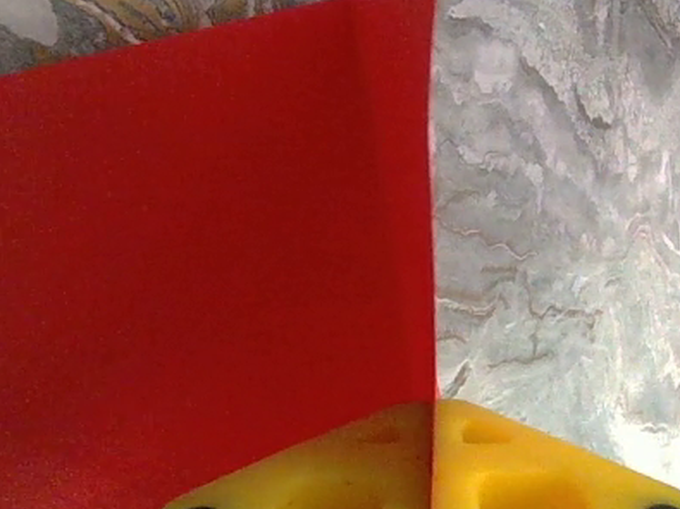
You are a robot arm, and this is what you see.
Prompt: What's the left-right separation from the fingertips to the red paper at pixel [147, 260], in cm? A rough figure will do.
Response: left by 4 centimetres

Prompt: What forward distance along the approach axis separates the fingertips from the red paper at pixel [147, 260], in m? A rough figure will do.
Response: 0.02 metres

